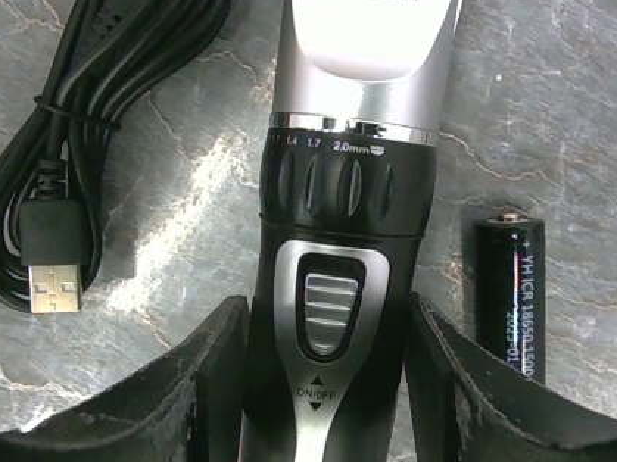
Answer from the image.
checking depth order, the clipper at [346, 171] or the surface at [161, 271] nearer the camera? clipper at [346, 171]
